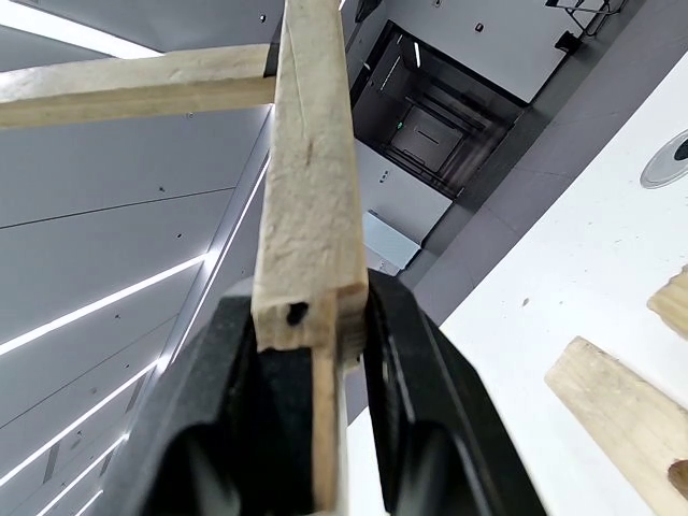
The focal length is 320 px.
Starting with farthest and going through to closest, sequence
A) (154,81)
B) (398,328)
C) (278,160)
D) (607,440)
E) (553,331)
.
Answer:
(553,331), (607,440), (154,81), (278,160), (398,328)

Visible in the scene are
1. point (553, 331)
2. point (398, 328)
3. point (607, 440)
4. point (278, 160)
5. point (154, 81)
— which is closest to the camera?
point (398, 328)

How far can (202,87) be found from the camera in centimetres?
13.3

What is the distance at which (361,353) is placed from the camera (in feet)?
0.258

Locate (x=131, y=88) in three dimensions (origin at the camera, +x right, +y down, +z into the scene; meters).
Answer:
(-0.085, -0.074, 0.134)

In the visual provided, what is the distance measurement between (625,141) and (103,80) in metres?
0.533

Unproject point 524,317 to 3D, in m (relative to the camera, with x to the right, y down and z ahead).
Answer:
(0.206, 0.054, 0.363)

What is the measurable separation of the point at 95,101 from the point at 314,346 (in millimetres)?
151

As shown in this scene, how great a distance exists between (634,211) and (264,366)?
0.380 metres

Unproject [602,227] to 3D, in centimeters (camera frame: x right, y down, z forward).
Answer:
(26.9, -4.3, 33.2)

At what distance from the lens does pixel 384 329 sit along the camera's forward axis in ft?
0.205

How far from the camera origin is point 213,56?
0.137 meters

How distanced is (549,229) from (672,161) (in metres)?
0.162

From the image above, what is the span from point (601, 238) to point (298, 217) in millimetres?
365

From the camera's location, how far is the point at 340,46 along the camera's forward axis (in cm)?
10.8

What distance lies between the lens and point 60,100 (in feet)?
0.451

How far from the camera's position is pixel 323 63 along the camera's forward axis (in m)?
0.103

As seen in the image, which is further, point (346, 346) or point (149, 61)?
point (149, 61)

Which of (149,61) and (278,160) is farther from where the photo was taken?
(149,61)

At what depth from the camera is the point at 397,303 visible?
0.067 metres

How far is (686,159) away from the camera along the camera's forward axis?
0.276 meters

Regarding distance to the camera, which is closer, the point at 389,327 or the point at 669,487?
the point at 389,327
